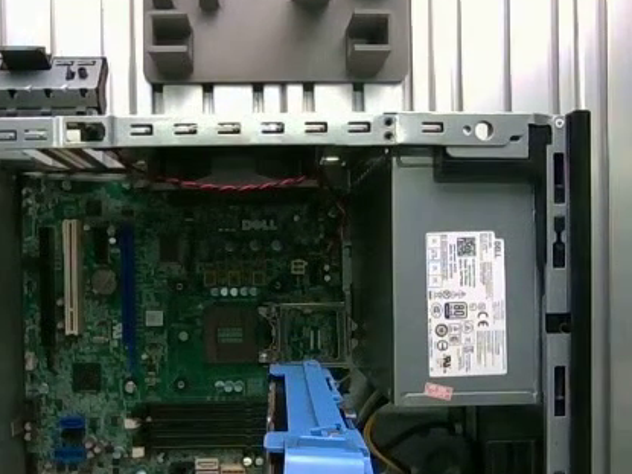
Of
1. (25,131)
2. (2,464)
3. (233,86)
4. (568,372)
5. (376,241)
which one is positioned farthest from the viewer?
(233,86)

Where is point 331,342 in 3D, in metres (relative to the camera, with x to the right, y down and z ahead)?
(0.011, 0.081, 0.461)

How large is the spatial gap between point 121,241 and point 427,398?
256mm

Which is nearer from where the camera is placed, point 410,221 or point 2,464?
point 410,221

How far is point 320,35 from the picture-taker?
1.595 feet

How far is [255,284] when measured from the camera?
17.88 inches

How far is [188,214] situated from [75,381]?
15.4 centimetres

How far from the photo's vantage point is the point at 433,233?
0.328m

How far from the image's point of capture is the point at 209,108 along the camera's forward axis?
48.4 centimetres

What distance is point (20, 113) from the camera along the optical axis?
1.128 feet

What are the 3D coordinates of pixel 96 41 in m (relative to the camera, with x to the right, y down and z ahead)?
(-0.175, -0.155, 0.478)

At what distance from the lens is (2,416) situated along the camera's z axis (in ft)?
1.316

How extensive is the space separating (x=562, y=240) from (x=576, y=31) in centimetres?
26.6

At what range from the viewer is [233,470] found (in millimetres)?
444

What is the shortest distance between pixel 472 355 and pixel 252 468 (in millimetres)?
211

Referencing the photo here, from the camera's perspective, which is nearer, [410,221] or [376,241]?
[410,221]

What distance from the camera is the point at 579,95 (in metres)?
0.510

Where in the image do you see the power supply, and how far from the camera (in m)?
(462, 285), 0.328 m
